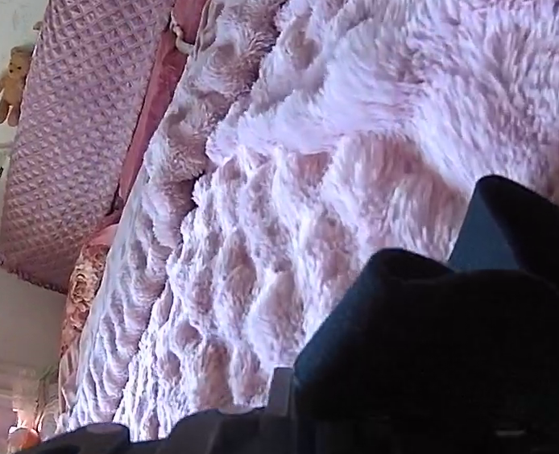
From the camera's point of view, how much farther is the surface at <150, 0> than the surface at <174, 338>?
About 3.7 feet
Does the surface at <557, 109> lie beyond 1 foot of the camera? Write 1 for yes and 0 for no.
0
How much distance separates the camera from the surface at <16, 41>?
About 6.9 feet
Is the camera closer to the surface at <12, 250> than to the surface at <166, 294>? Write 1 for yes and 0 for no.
0
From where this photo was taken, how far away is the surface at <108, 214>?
About 7.3 feet
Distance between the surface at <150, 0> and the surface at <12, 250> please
About 4.0 feet
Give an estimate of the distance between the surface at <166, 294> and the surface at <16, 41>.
About 5.7 feet
